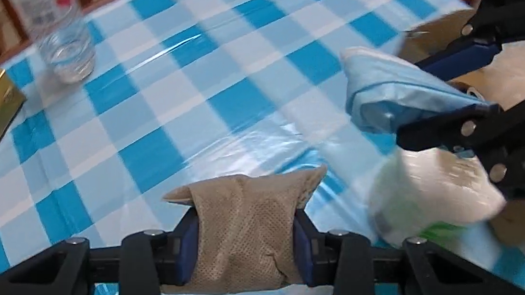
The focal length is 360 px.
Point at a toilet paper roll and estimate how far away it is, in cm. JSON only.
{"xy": [429, 193], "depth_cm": 22.3}
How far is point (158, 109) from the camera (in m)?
0.38
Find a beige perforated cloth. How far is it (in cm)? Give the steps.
Position in the image: (244, 215)
Opposite edges: (240, 174), (250, 290)
Apparent span = √((250 - 240)² + (290 - 174)²) = 116 px
Actual span ≈ 4.8 cm
Depth = focal length · actual span / apparent span = 360 · 4.8 / 116 = 14.9 cm
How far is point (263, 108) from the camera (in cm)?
37.6
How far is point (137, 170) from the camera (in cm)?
33.9
